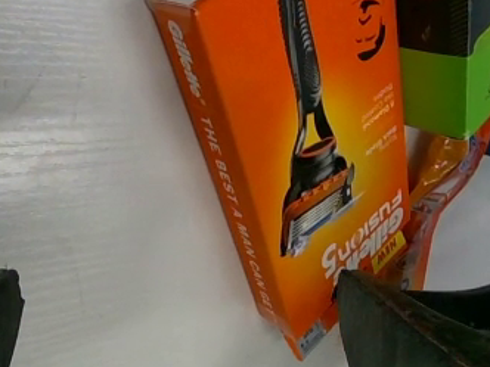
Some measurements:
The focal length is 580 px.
To center on the orange cardboard Gillette razor box near 279,27, the arm must translate right.
In the pointing direction, the distance still to close between the jaws and the orange cardboard Gillette razor box near 279,27 is 9.0 centimetres.
